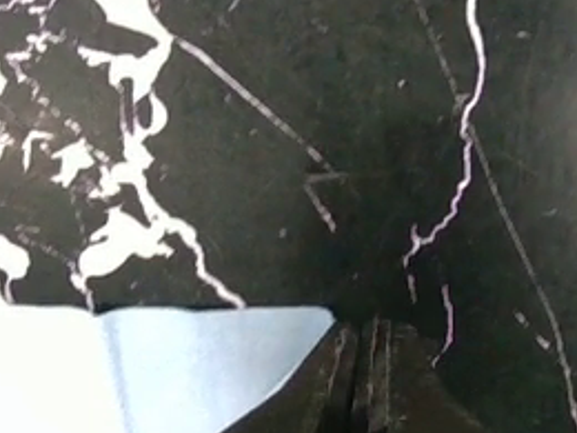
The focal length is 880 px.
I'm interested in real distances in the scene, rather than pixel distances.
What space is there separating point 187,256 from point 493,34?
0.07m

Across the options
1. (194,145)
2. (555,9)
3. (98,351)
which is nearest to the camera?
(555,9)

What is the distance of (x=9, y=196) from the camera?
17.0 cm

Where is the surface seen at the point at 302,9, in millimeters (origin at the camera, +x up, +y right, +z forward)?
(33, 3, 143)

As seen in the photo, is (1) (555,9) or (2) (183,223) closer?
(1) (555,9)

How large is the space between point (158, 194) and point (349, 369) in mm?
61

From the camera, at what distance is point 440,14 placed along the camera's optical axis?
0.14 meters

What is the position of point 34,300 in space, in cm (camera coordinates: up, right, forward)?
(-1.7, -4.9, 17.8)

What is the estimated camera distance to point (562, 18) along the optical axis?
13.3 cm

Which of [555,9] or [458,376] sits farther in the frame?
[458,376]

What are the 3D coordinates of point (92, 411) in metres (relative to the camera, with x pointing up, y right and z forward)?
(-0.040, -0.040, 0.184)

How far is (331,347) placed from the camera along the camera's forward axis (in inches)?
5.01

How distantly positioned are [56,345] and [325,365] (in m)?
0.08

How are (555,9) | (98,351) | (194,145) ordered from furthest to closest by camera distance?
1. (98,351)
2. (194,145)
3. (555,9)

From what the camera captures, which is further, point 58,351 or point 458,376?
point 58,351

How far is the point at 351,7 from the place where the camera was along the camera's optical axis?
5.55 inches

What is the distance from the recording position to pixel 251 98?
151 mm

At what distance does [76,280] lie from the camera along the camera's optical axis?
6.84 inches

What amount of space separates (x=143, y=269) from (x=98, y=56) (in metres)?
0.04

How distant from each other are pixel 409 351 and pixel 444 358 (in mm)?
38

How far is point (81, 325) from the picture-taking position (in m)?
0.18

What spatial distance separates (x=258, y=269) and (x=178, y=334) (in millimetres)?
22

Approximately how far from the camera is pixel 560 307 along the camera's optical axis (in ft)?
0.49
